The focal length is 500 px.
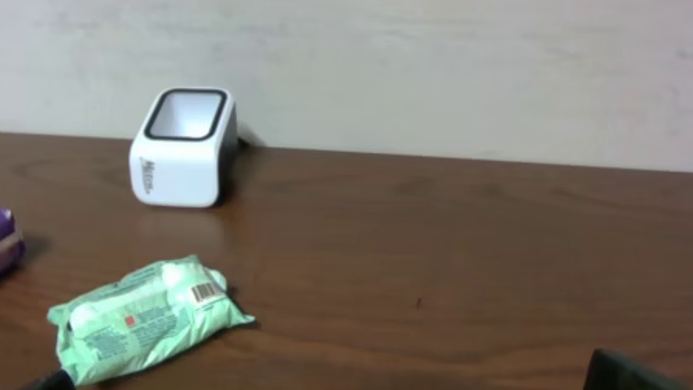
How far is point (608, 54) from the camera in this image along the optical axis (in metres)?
0.537

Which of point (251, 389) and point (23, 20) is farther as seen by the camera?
point (23, 20)

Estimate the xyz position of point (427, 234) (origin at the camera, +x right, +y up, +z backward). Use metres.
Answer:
(0.073, -0.036, -0.459)

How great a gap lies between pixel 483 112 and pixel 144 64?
1.313ft

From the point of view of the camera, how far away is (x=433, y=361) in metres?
0.323

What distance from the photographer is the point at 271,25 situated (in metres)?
0.559

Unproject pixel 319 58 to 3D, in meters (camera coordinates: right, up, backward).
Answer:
(-0.031, 0.152, -0.569)

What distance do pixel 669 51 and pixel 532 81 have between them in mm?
130

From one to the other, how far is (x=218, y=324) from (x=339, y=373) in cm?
8.6

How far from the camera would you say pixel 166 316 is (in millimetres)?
314

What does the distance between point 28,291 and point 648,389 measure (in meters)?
0.416

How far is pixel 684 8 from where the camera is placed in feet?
1.674

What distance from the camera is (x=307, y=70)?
0.577 metres

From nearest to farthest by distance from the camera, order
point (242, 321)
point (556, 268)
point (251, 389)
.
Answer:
point (251, 389) < point (242, 321) < point (556, 268)

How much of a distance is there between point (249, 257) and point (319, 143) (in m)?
0.235

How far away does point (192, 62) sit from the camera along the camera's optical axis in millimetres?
587

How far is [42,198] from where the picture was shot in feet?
1.640

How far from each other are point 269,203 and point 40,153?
0.319 m

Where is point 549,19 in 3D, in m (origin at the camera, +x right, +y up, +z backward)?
(0.205, 0.177, -0.527)

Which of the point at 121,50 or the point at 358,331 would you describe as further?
the point at 121,50

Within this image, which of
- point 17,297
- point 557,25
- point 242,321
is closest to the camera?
point 242,321

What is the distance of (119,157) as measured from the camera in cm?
59.3

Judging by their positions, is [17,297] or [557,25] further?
[557,25]
